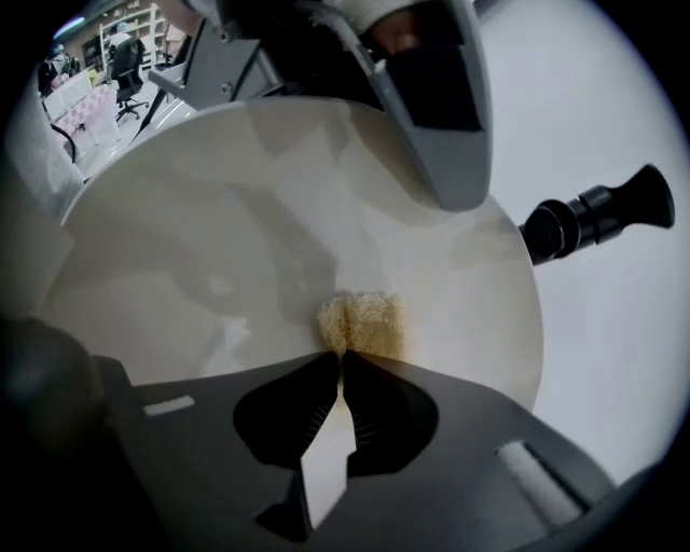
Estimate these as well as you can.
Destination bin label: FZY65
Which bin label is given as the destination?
The destination bin label is FZY65.
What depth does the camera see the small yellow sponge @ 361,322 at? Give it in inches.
4.6 inches or so.
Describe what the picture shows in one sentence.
A wide-angle view from a gripper shows its dark jaws at a tan, sponge-like piece over a round, pale pan with a black handle, with part of a room and an office chair in the background.
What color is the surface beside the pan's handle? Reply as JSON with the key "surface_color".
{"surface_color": "white"}
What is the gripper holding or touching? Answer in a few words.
A tan, sponge-like piece
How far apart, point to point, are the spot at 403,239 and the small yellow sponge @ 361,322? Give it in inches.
It comes to 2.6 inches.
